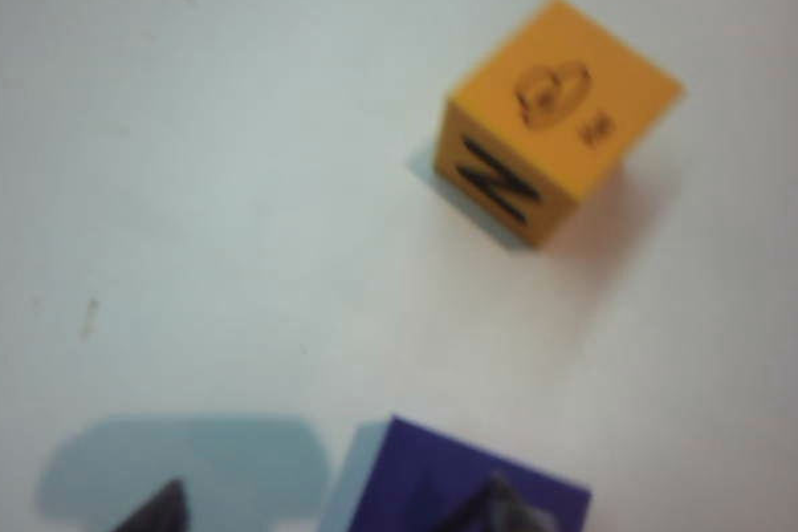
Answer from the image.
(1) Seen through the front of a slide of this image, which side holds the yellow block at (548,116), left or right?
Solution: Right.
(2) In standard image coordinates, where y grows downward, which of the purple block at (427,471) or the yellow block at (548,116) has the smaller y value?
Solution: The yellow block.
(3) With the camera turned upside down around its lens axis, which side of the purple block at (427,471) would the yellow block at (548,116) be on, right or left?
Solution: Left.
